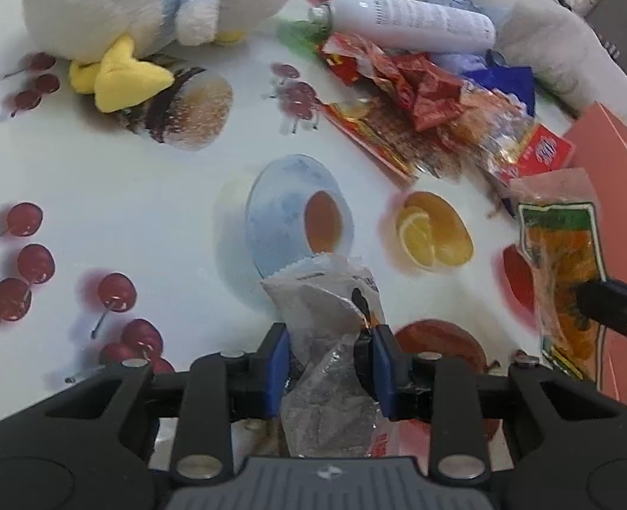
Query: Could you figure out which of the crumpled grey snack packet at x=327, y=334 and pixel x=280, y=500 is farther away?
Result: The crumpled grey snack packet at x=327, y=334.
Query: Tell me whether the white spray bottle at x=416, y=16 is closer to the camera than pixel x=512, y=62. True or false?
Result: True.
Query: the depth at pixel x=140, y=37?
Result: 21.8 cm.
